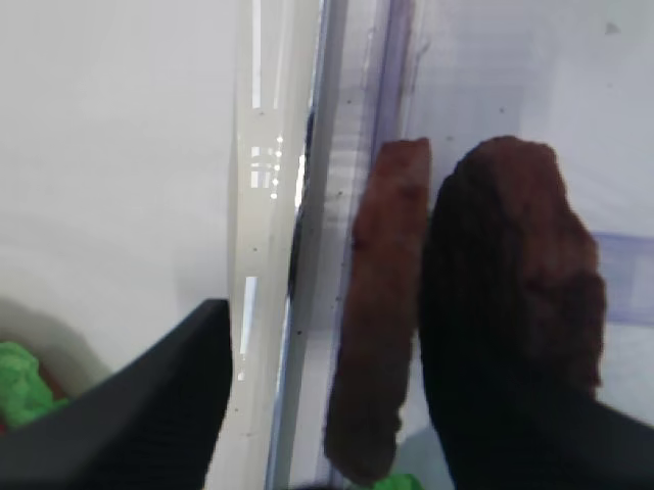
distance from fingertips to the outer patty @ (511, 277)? 4.6 cm.
